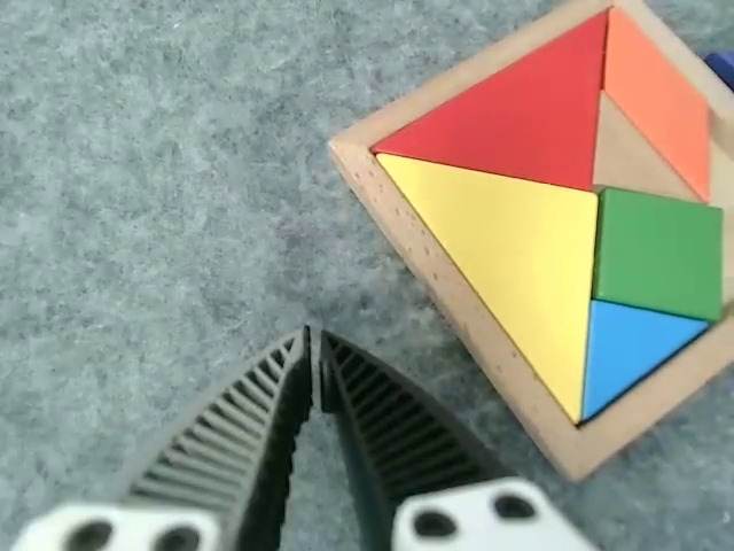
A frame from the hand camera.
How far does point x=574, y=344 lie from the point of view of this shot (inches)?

5.7 in

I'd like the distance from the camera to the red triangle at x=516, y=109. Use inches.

6.5 in

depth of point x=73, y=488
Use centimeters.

14.5 cm

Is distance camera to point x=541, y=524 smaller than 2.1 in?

no

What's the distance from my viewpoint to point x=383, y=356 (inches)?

6.1 in

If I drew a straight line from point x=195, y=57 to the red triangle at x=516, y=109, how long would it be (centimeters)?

11.2 cm

